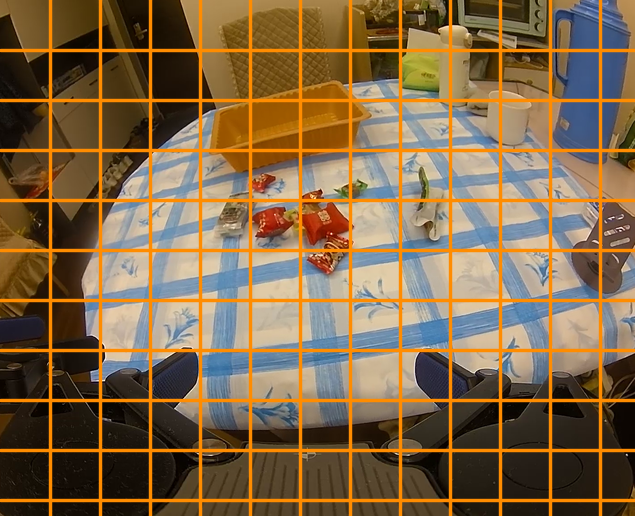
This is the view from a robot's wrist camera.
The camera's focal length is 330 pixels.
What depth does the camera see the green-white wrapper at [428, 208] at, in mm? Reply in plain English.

It's about 406 mm away.

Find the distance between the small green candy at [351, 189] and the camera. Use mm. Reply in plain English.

About 472 mm.

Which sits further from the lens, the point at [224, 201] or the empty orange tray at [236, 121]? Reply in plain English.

The empty orange tray at [236, 121] is further.

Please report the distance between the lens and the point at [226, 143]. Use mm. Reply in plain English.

Maybe 602 mm.

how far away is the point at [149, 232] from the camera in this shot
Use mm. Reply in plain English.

Roughly 512 mm from the viewpoint.

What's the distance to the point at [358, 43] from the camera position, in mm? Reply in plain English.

Close to 1176 mm.

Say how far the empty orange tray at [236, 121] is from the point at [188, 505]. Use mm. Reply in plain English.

My estimate is 725 mm.

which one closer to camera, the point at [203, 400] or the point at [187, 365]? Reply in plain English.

The point at [187, 365] is closest.

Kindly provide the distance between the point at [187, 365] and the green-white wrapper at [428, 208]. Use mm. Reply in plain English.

362 mm or so.

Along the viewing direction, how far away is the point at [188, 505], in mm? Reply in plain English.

I'd estimate 39 mm.

